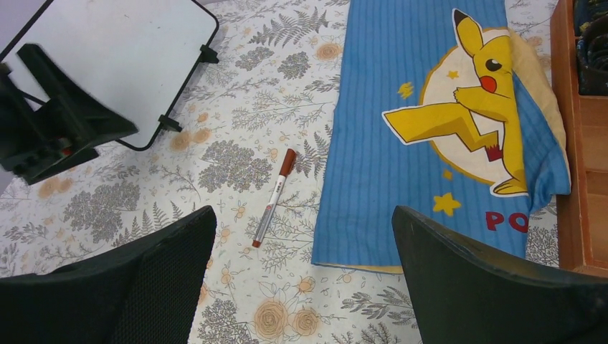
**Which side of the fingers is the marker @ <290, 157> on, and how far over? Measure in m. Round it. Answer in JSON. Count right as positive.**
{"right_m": -0.02}

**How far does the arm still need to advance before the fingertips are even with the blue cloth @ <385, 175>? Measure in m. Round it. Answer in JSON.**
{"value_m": 0.16}

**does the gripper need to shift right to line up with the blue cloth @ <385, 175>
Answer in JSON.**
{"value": true}

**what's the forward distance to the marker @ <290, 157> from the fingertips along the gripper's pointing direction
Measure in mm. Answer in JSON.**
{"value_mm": 212}

